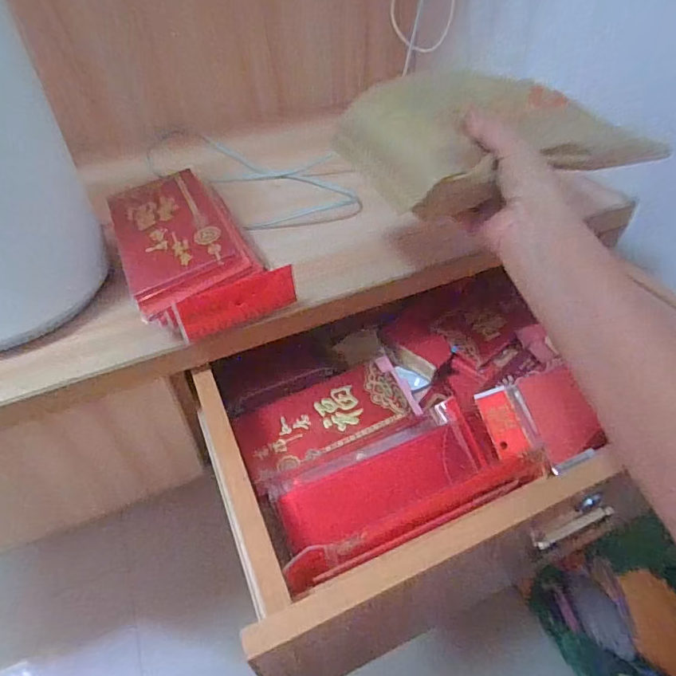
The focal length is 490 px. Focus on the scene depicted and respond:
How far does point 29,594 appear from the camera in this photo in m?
1.151

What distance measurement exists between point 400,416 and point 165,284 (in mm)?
261

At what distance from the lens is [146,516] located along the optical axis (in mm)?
1252

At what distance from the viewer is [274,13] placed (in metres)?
0.727

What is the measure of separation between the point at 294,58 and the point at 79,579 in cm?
124.7

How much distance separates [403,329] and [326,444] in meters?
0.169

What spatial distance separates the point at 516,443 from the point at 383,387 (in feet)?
0.477

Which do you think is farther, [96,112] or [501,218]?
[96,112]

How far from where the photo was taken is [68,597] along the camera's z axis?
1.179m

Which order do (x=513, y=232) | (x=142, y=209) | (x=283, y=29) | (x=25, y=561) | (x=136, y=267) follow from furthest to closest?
(x=25, y=561) → (x=283, y=29) → (x=142, y=209) → (x=136, y=267) → (x=513, y=232)

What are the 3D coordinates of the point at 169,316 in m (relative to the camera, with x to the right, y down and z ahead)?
(-0.132, -0.017, 0.382)

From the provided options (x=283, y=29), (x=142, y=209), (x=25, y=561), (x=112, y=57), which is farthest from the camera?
(x=25, y=561)

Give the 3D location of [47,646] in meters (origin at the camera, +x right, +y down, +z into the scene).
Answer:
(-0.687, 0.730, 1.154)

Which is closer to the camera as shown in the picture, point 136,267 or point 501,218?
point 501,218

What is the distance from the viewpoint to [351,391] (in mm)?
519

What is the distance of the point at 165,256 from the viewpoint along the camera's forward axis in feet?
1.322

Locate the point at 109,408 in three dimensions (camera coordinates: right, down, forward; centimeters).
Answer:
(-19.9, 6.1, 42.5)

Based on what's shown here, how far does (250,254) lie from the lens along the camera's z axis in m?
0.408

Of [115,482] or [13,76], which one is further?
[115,482]

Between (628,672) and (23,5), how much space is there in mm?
1251

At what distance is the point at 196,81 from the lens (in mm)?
728

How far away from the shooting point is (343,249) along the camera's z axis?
0.517 metres

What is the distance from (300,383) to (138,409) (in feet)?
0.542
